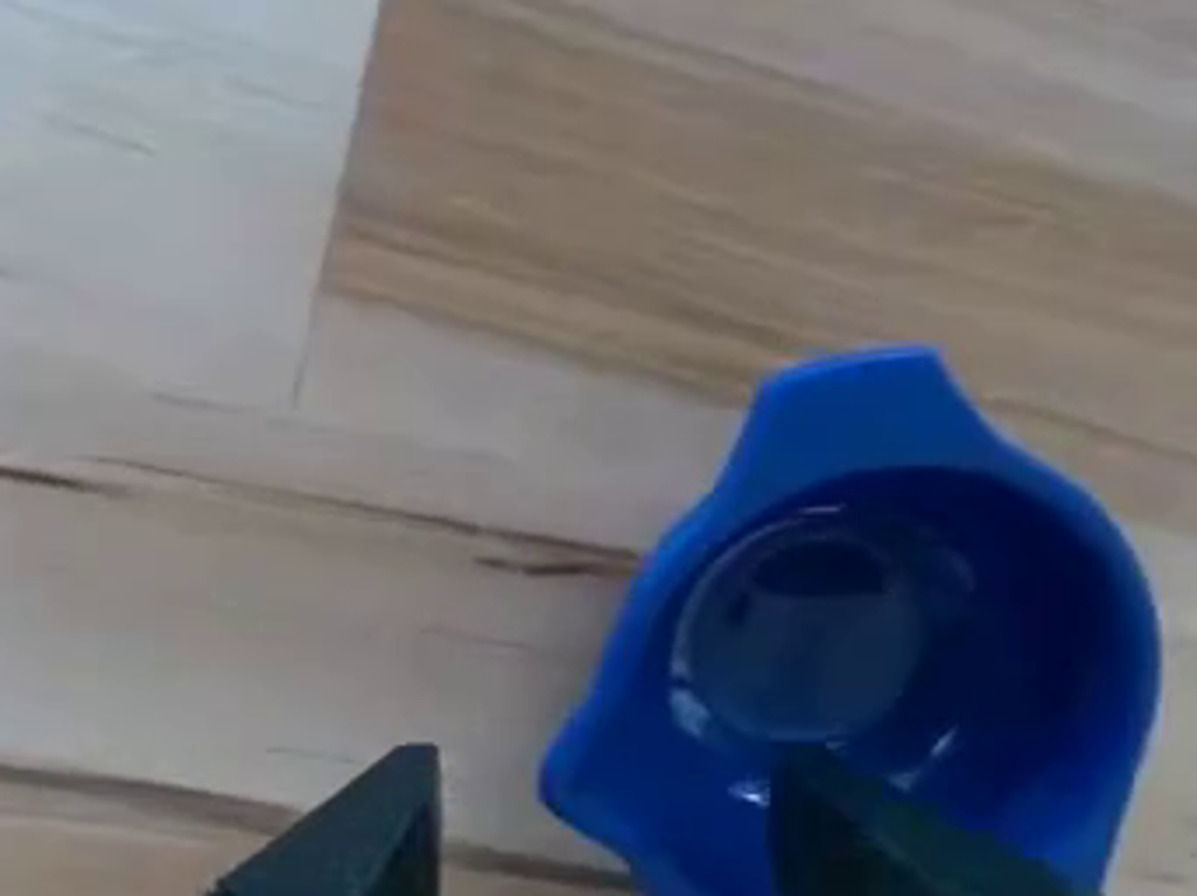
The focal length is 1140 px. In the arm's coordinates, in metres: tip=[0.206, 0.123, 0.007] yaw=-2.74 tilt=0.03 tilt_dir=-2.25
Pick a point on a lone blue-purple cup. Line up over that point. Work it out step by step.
Lone blue-purple cup: at (873, 645)
Where the gripper would land: (622, 789)
Offset right in the image ≈ 0.028 m
Offset up in the image ≈ 0.008 m
Image right, in the arm's axes = (cos(yaw), sin(yaw)) = (cos(-2.74), sin(-2.74)) = (-0.920, -0.391)
Image up, in the arm's axes = (-sin(yaw), cos(yaw)) = (0.391, -0.920)
Move = offset right × image right + offset up × image up = 0.028 × (-0.920, -0.391) + 0.008 × (0.391, -0.920) = (-0.023, -0.018) m
New position = tip + move = (0.206, 0.123) + (-0.023, -0.018) = (0.183, 0.105) m
Distance to move = √((-0.023)² + (-0.018)²) = 0.029 m
Lined up already (within 0.02 m)? 0.029 ≥ 0.02, so no
